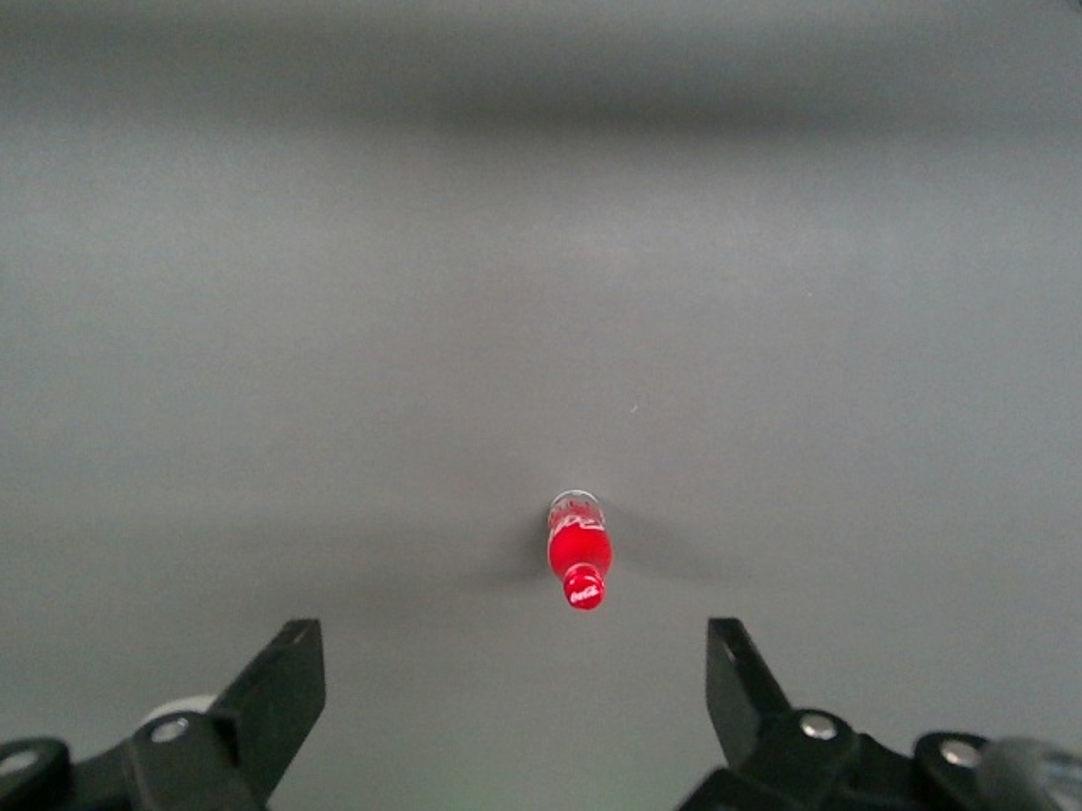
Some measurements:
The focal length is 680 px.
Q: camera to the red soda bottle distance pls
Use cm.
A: Depth: 54.1 cm.
